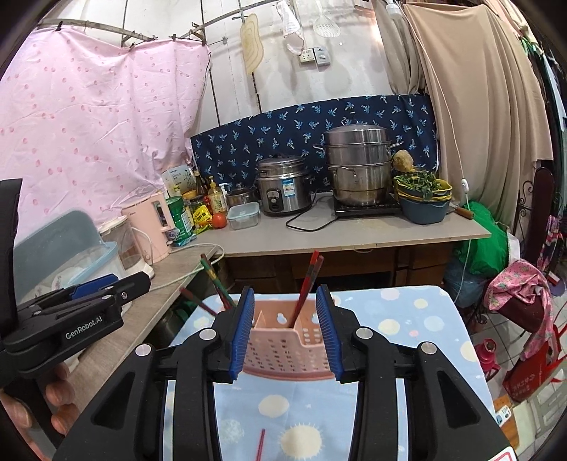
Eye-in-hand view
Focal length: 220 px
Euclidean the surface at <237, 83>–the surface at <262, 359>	143 cm
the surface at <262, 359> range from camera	33 cm
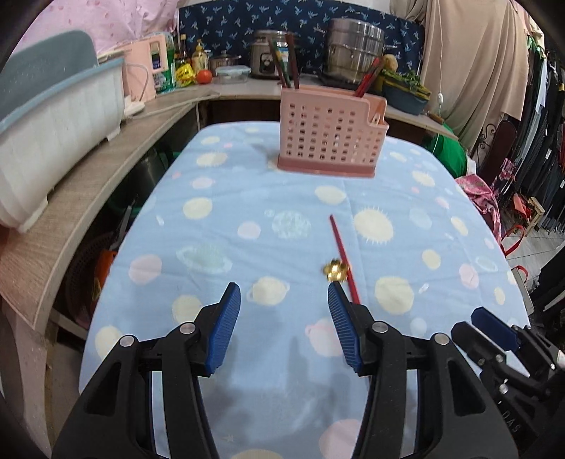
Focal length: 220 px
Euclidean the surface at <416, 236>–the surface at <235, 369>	30 cm
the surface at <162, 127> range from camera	37 cm
